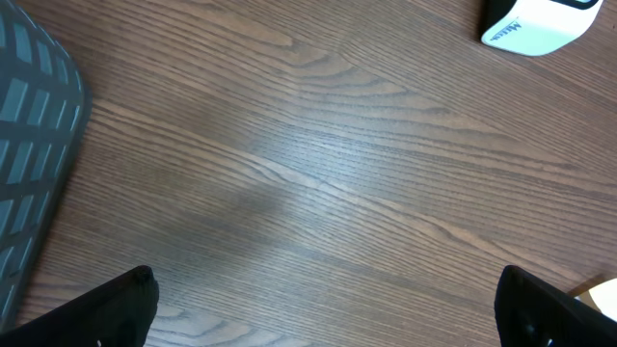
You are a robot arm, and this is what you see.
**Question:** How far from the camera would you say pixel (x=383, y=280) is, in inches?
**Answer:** 13.1 in.

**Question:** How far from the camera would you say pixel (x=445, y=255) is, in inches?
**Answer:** 13.7 in.

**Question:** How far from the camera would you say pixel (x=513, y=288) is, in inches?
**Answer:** 3.5 in.

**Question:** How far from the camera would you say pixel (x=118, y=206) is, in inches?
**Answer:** 11.2 in.

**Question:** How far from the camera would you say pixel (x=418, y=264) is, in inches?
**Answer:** 13.4 in.

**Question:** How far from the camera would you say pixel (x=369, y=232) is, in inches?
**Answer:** 13.0 in.

